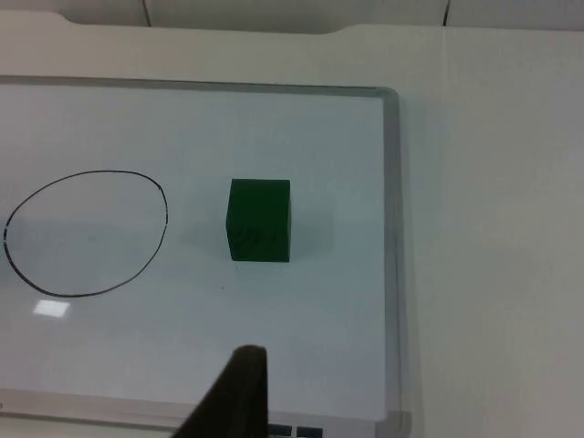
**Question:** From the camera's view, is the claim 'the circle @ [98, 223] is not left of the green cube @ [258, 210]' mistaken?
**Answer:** yes

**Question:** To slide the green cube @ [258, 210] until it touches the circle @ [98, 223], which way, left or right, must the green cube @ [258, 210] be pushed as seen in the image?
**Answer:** left

